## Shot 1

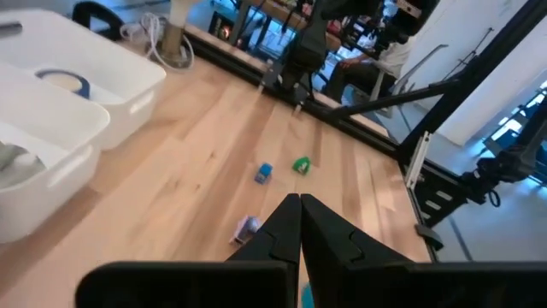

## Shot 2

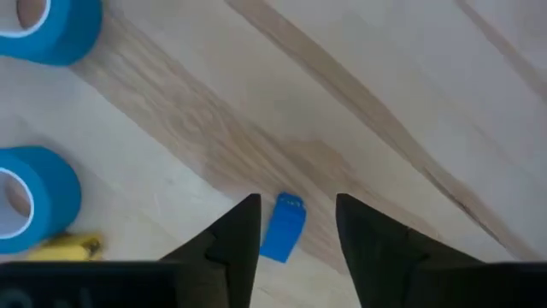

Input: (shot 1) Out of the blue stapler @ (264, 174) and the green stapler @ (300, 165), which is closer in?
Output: blue stapler
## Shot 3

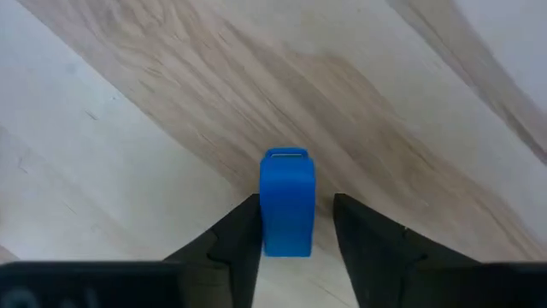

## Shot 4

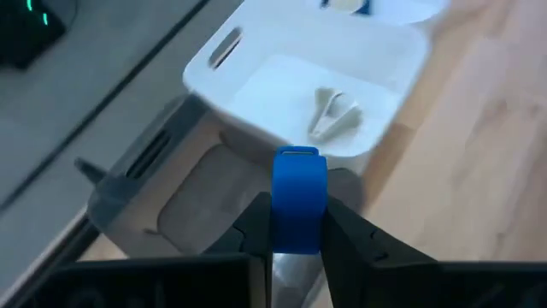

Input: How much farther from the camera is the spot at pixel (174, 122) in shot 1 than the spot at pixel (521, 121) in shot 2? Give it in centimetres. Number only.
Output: 29.7
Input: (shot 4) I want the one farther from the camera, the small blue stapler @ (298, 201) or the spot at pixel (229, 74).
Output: spot at pixel (229, 74)
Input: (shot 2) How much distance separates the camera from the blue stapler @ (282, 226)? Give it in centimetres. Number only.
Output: 15.5
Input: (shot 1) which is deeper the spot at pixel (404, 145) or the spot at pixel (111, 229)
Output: spot at pixel (404, 145)
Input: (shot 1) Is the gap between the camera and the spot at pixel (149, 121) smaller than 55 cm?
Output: yes
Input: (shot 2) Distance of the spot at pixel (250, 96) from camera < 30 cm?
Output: yes
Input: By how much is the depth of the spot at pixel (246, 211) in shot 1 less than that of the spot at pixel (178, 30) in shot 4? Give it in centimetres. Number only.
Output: 141.9
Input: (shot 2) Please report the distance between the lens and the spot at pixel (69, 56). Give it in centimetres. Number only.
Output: 15.4
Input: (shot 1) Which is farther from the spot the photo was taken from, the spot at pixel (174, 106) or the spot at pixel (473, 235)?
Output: spot at pixel (473, 235)
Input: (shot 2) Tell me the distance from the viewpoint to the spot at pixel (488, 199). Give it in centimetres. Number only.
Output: 16.9
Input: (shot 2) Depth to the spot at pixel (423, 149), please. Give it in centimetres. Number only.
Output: 16.6
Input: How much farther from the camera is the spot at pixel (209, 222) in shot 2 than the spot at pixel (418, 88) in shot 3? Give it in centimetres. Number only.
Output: 7.6
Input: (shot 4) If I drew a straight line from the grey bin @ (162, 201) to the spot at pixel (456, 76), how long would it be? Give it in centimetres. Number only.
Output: 34.3
